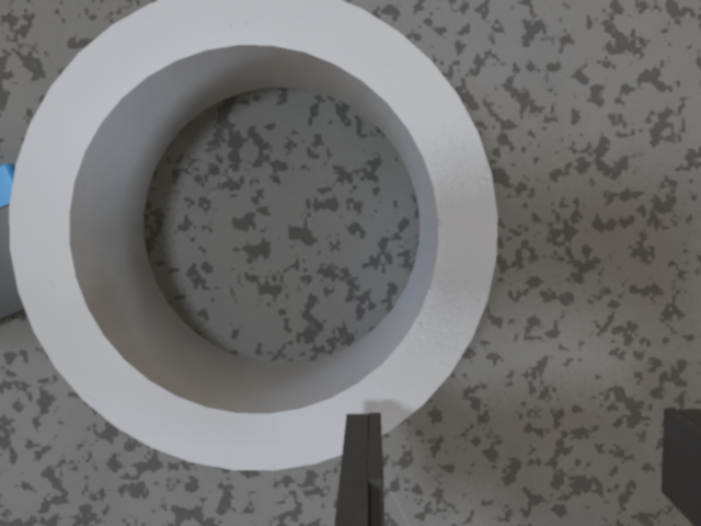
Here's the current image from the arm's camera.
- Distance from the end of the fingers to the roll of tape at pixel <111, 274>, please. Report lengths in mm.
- Approx. 100 mm
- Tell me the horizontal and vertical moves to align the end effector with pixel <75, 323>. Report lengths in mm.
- Left by 90 mm, up by 22 mm
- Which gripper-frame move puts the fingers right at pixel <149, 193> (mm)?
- Left by 90 mm, up by 49 mm, forward by 62 mm
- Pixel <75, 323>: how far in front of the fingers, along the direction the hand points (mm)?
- Approx. 13 mm
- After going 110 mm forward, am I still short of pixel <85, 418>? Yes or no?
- No
